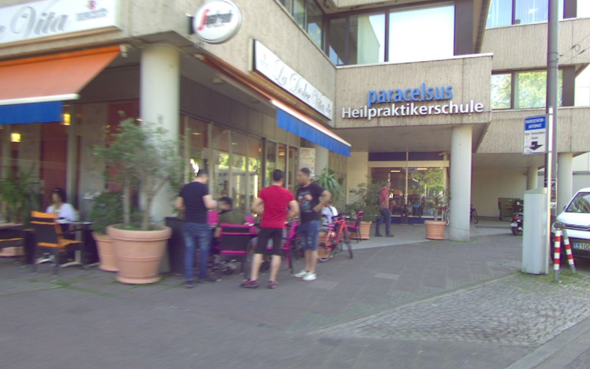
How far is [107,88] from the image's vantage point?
836cm

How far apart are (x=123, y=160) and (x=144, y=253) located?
1.30 m

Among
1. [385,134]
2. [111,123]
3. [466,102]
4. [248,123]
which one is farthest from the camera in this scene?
[385,134]

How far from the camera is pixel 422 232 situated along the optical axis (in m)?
16.3

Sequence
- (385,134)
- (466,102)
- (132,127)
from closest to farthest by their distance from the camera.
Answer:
1. (132,127)
2. (466,102)
3. (385,134)

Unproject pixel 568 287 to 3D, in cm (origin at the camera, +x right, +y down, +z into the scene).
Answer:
(458, 167, 790)

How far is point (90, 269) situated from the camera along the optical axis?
23.1 ft

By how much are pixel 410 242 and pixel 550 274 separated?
14.4 feet

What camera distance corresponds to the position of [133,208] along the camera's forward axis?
7.00m

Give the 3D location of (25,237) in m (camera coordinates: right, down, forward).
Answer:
(-4.42, 0.83, 7.18)

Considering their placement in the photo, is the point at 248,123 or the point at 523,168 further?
the point at 523,168

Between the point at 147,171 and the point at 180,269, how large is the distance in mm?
1631

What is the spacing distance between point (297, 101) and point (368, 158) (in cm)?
1196

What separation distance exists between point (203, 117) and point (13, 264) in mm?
4517

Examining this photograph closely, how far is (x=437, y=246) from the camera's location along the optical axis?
493 inches

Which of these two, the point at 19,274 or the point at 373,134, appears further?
the point at 373,134

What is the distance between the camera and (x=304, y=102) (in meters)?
12.2

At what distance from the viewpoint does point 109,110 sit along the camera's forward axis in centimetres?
1012

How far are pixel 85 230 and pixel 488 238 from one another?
12542mm

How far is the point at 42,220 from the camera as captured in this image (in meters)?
6.49

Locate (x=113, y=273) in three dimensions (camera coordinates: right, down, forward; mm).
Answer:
(-2805, 1324, 6827)

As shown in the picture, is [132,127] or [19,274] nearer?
[132,127]

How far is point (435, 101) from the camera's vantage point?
14.5 metres
